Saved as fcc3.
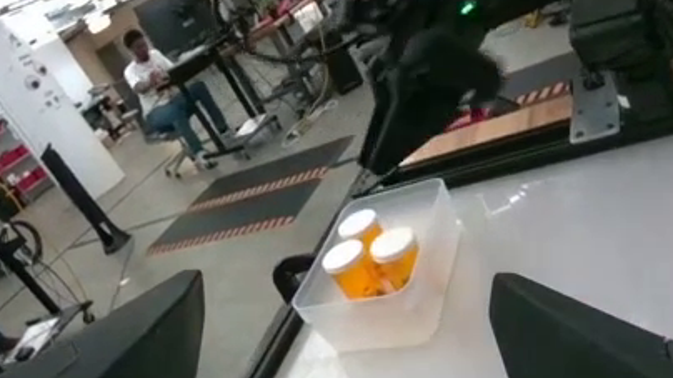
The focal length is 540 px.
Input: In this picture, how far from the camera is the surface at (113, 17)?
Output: I'd say 5.14 metres.
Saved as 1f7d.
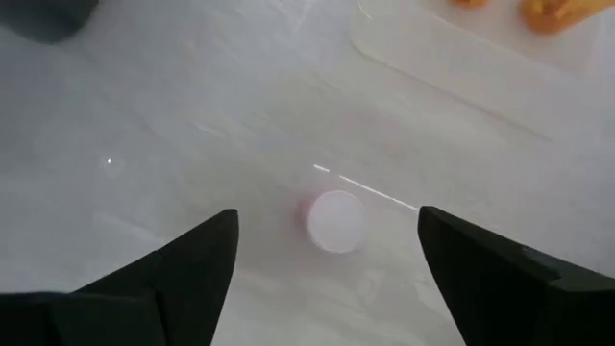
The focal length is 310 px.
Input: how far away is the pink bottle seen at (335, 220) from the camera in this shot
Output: Approximately 0.14 metres.
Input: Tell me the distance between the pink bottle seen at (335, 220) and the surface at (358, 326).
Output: About 0.09 metres apart.
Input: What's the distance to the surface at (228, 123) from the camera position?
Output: About 0.19 metres from the camera.
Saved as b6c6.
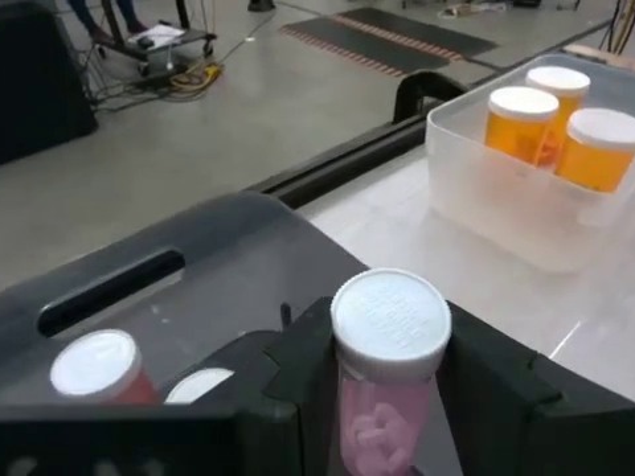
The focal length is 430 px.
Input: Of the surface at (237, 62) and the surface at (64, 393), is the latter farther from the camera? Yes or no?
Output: no
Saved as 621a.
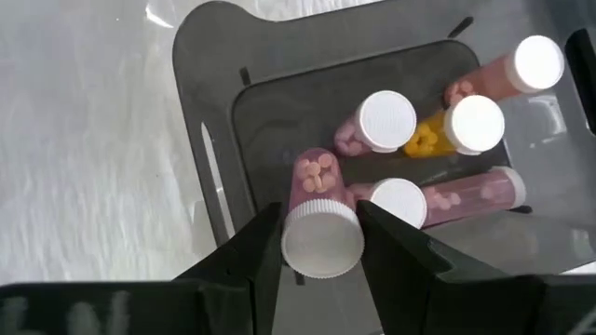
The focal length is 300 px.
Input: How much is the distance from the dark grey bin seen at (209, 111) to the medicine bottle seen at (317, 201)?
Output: Approximately 0.12 metres.
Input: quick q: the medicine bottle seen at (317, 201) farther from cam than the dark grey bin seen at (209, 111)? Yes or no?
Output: no
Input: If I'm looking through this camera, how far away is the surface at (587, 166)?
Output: Around 0.21 metres.
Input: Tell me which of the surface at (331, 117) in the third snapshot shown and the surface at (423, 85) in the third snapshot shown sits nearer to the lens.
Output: The nearer one is the surface at (423, 85) in the third snapshot shown.
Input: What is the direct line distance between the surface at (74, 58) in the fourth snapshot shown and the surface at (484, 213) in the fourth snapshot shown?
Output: My estimate is 0.28 metres.
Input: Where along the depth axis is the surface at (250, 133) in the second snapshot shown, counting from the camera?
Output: Estimated at 0.19 metres.
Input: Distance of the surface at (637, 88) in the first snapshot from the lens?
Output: Somewhere near 0.57 metres.
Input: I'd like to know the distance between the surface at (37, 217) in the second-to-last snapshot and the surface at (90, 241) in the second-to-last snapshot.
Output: approx 0.32 metres
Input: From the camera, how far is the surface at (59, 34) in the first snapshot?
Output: Roughly 5.02 metres.
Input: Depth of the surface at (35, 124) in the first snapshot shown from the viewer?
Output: 4.54 metres or so.
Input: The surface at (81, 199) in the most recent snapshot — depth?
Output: Its depth is about 0.18 metres.
